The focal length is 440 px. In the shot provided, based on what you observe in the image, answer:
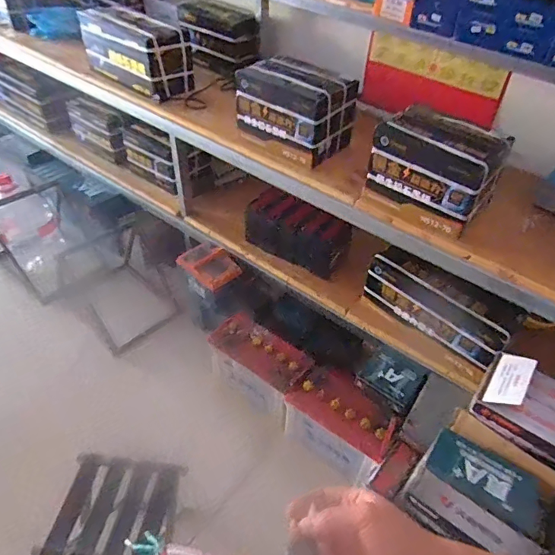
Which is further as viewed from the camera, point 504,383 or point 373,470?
point 373,470

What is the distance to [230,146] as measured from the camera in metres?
1.583

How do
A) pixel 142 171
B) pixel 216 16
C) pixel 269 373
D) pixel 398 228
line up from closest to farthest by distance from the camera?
1. pixel 398 228
2. pixel 269 373
3. pixel 216 16
4. pixel 142 171

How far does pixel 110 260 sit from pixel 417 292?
61.53 inches

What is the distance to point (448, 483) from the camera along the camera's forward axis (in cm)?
100.0

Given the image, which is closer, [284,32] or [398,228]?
[398,228]

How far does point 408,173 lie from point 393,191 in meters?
0.070

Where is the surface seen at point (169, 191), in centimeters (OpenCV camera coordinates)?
(-45.9, -36.8, 195.2)

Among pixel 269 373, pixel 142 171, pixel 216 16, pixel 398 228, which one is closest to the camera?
pixel 398 228

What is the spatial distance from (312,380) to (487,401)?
527 mm

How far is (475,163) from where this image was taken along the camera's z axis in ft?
3.469

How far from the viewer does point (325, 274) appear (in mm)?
1670

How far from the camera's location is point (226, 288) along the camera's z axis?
5.713 ft

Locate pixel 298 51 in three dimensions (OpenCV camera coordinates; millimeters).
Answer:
(85, -879, 1745)

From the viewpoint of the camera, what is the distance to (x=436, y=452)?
1065 millimetres

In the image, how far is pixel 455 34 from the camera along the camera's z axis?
113.4 centimetres

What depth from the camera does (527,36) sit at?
996 millimetres

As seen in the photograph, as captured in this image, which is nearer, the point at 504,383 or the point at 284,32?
the point at 504,383

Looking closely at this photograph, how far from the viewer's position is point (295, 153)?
1409mm

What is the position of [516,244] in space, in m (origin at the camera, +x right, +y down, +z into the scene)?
(0.665, -0.092, 1.181)

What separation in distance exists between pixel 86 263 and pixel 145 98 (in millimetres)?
898

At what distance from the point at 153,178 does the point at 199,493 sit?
1.545 metres

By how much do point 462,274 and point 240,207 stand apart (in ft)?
3.394
